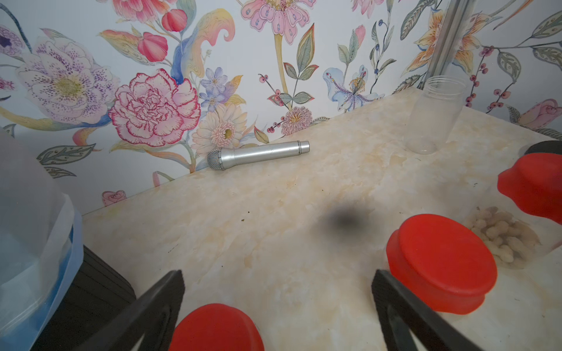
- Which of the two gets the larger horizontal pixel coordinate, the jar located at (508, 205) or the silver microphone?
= the jar
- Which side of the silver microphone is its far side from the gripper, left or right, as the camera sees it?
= left
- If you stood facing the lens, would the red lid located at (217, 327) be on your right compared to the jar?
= yes
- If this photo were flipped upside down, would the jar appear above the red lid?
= no
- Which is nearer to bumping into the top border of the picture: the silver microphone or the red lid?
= the silver microphone
